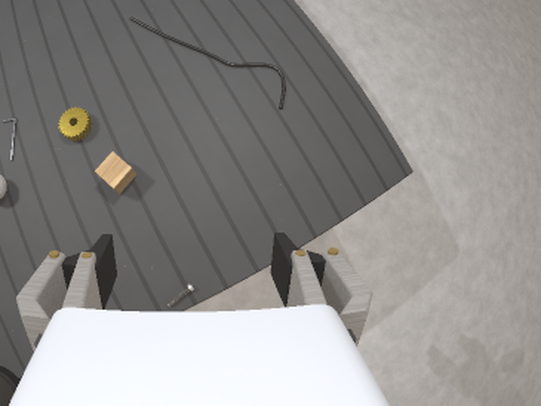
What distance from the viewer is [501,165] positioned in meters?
1.35

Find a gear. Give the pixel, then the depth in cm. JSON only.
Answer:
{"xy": [74, 119], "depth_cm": 39.0}

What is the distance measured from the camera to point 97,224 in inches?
15.24

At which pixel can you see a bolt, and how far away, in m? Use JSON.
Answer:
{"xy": [181, 295], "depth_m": 0.390}

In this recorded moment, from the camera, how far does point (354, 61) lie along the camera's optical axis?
49.76 inches

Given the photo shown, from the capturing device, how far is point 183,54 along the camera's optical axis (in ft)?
1.47

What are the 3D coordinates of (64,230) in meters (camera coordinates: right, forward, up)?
(-0.264, 0.376, -0.042)

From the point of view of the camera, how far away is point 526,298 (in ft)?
4.18

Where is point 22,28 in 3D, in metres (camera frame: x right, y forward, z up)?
(-0.415, 0.401, 0.295)

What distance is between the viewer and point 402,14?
1386 mm

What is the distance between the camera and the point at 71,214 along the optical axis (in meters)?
0.38

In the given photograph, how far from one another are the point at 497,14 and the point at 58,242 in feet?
8.20

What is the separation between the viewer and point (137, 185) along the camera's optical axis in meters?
0.41

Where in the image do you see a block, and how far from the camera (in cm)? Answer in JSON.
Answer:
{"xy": [116, 172], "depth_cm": 37.0}
